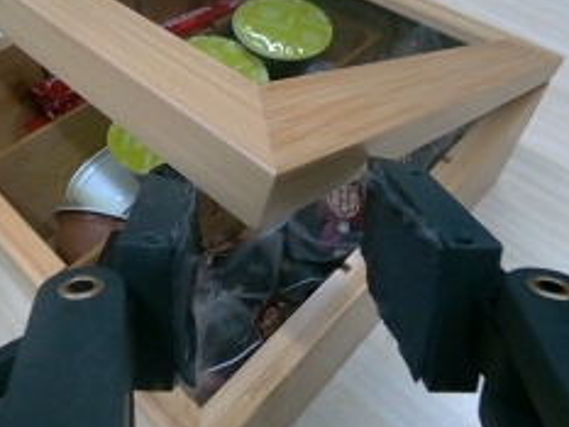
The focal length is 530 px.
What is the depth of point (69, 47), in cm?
10.5
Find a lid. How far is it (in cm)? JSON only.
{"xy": [282, 25], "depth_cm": 28.2}
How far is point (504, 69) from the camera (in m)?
0.192
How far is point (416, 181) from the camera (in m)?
0.086
